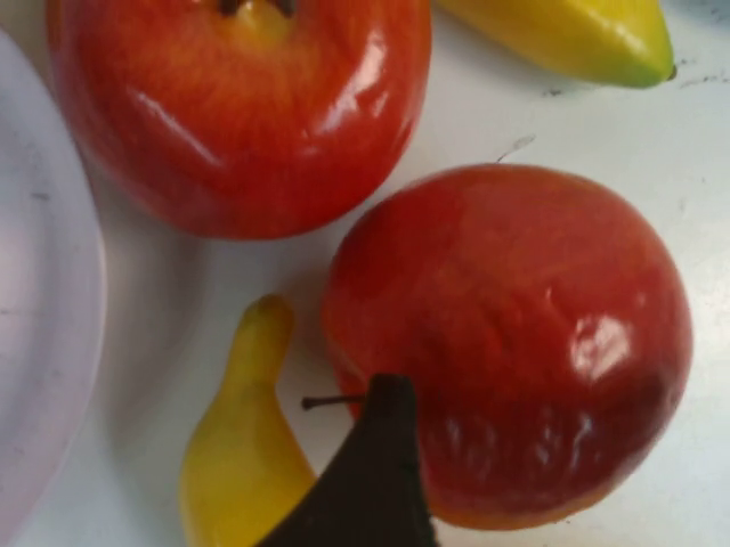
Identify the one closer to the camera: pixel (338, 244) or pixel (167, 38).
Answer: Pixel (167, 38).
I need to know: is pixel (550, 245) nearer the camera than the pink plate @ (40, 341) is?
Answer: Yes.
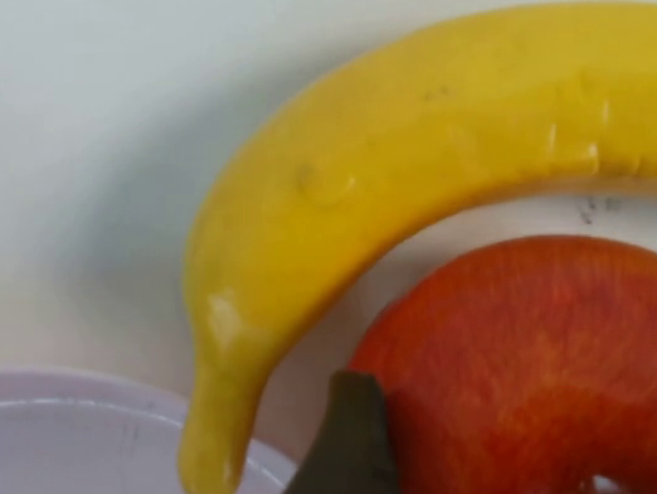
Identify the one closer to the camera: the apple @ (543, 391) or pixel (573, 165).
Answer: The apple @ (543, 391).
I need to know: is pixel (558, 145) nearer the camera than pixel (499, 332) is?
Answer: No.
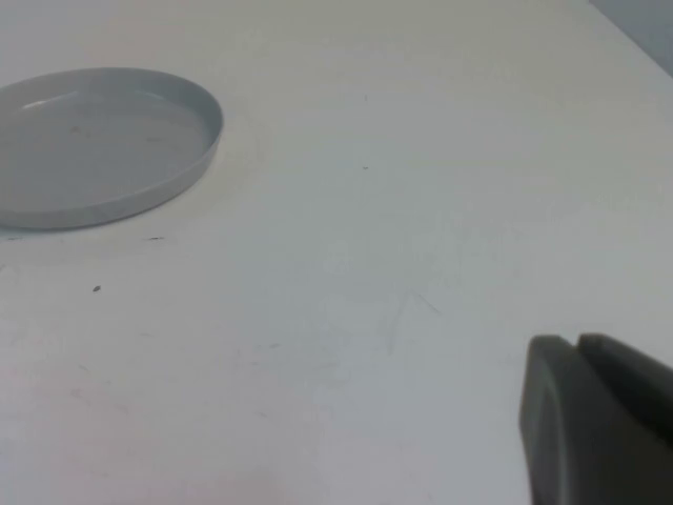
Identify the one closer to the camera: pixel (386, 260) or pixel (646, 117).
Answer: Pixel (386, 260).
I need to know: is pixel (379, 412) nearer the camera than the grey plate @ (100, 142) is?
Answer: Yes.
